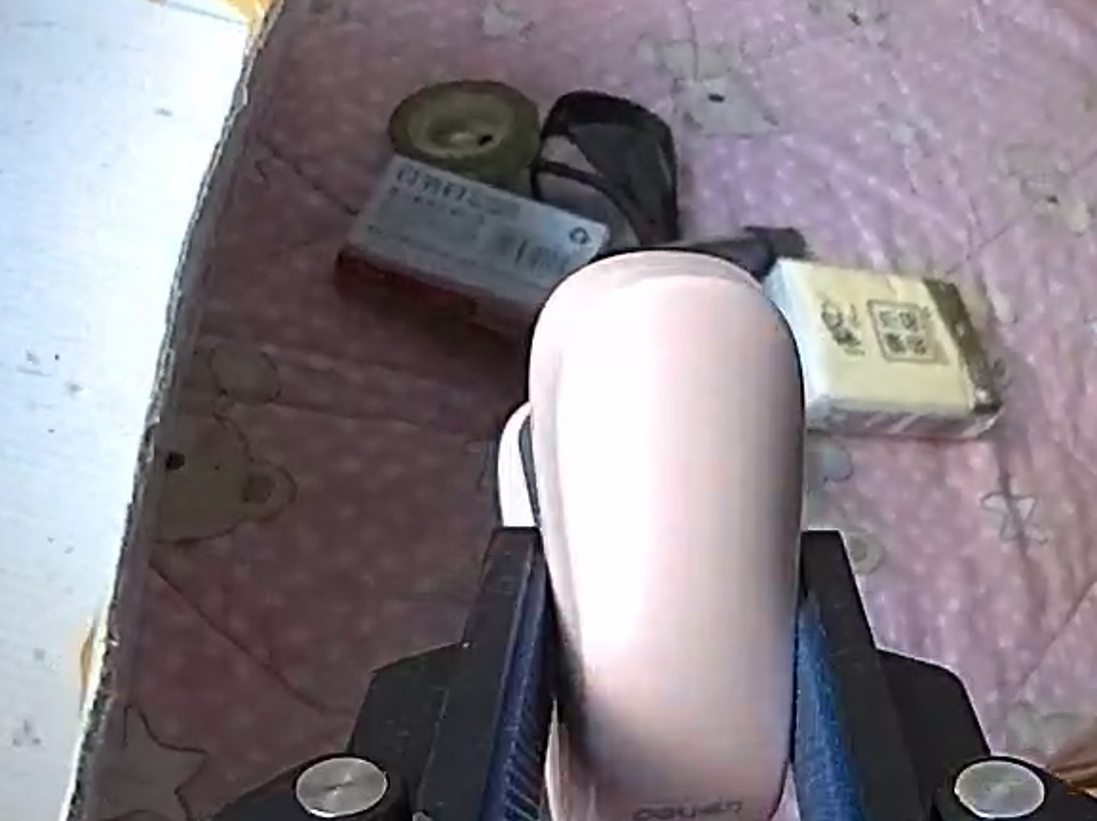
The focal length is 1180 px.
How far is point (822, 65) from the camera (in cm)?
51.7
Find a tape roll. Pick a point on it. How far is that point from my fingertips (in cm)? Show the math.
Where the fingertips would meet: at (653, 566), depth ≈ 13.1 cm
Tape roll: at (476, 128), depth ≈ 36.8 cm
Ahead = object depth - fingertip depth = 36.8 - 13.1 = 23.7 cm
Right of the fingertips ≈ -5.6 cm
Down from the fingertips ≈ -7.7 cm
Distance = √(ahead² + right² + down²) = √(23.7² + (-5.6)² + (-7.7)²) = 25.5 cm
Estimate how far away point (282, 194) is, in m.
0.33
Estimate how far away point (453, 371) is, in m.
0.32
